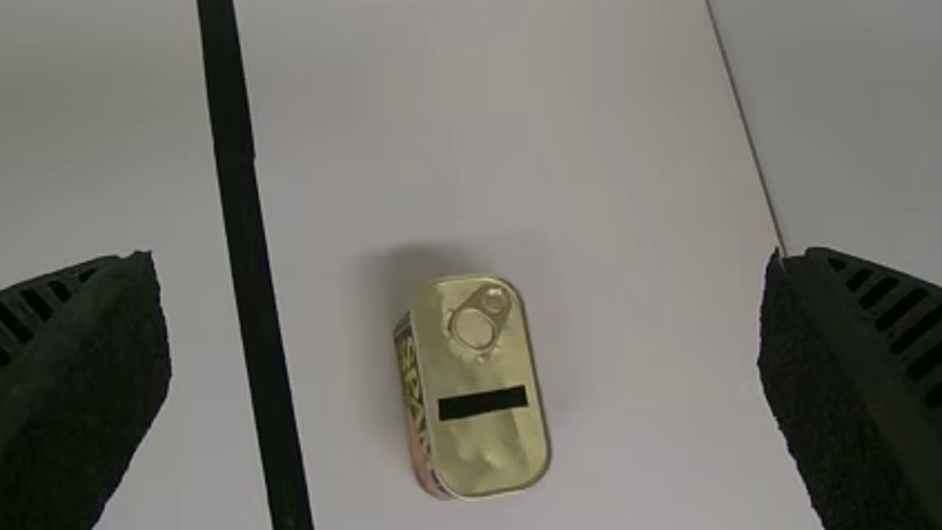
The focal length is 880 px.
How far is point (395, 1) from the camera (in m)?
0.502
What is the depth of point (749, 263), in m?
0.525
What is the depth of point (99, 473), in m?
0.096
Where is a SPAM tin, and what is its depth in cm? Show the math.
Pixel: (475, 442)
Endpoints: (448, 277), (488, 494)
Size in pixels = sqrt((488 - 448)^2 + (494 - 277)^2) = 221 px
Actual size ≈ 9.9 cm
Depth = focal length * actual size / size in pixels = 880 * 9.9 / 221 = 39.4 cm
